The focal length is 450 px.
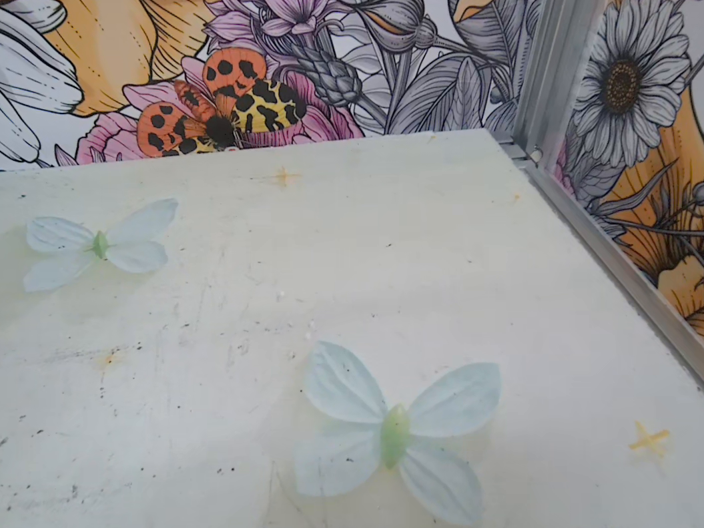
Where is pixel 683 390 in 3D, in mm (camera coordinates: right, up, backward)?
(174, -63, -225)

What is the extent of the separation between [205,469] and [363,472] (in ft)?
0.238

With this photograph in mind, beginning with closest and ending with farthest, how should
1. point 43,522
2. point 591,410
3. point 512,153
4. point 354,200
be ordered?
point 43,522
point 591,410
point 354,200
point 512,153

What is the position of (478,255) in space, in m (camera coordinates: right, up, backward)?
(0.088, 0.004, -0.307)

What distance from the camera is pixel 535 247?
1.020 feet

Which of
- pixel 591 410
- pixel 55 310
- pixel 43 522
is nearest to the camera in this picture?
pixel 43 522

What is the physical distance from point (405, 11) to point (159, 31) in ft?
0.656

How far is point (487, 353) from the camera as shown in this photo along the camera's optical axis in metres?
0.247

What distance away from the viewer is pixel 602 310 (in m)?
0.265

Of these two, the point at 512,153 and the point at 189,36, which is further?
the point at 512,153

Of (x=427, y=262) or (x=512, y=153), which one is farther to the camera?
(x=512, y=153)

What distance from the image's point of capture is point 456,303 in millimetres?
274

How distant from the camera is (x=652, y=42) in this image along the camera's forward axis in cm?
33.2

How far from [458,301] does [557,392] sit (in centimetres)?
7.6

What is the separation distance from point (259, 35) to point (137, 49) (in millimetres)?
97

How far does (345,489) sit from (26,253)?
275 mm

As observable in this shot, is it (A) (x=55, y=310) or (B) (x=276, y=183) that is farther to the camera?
(B) (x=276, y=183)

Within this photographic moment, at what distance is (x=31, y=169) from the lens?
0.411 metres

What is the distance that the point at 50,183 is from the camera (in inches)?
15.16

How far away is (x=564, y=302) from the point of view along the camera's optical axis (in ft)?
0.894

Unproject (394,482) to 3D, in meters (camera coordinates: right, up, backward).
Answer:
(0.019, -0.093, -0.195)

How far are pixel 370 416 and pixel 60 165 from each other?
1.188ft

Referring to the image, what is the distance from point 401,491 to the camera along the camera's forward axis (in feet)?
0.630
